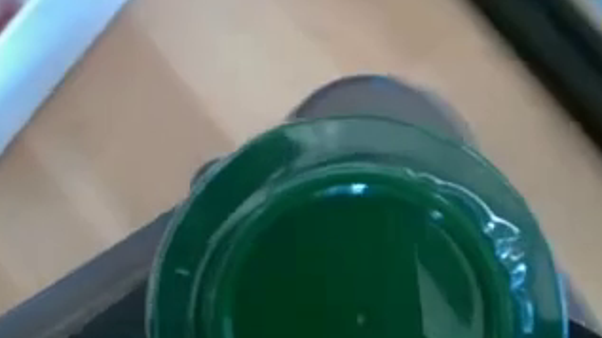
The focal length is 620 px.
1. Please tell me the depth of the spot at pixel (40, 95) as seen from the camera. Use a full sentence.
Relative to the camera, the spot at pixel (40, 95) sits at a depth of 21.1 cm.
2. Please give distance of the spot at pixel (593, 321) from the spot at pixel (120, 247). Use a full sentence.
From the spot at pixel (593, 321) to the spot at pixel (120, 247) it is 16.7 cm.
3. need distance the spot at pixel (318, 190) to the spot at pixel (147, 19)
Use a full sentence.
Between the spot at pixel (318, 190) and the spot at pixel (147, 19), the distance is 18.4 cm.
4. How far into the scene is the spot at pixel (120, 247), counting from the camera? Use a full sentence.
The spot at pixel (120, 247) appears at a camera distance of 21.2 cm.
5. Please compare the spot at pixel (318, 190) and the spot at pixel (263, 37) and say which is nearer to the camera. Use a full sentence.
Of the spot at pixel (318, 190) and the spot at pixel (263, 37), the shallower in depth is the spot at pixel (318, 190).
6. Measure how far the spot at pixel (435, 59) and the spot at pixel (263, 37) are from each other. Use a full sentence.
In the real scene, the spot at pixel (435, 59) and the spot at pixel (263, 37) are separated by 6.4 cm, point to point.
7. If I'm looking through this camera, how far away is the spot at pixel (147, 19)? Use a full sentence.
From the viewpoint of this photo, the spot at pixel (147, 19) is 22.8 cm away.
